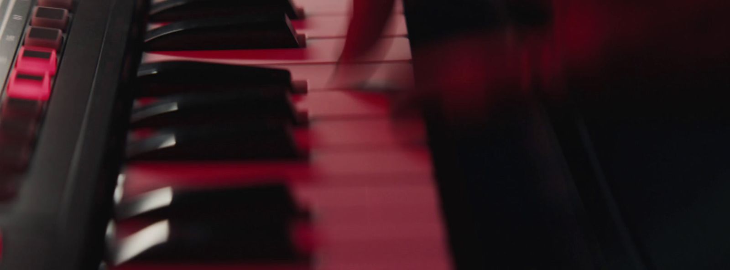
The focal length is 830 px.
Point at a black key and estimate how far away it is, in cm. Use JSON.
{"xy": [221, 223], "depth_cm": 35.1}
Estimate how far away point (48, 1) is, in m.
0.413
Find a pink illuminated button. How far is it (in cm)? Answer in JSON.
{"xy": [29, 86], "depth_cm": 37.5}
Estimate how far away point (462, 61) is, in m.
0.504
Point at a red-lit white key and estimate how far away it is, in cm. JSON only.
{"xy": [289, 54], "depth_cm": 44.1}
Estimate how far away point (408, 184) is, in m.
0.376
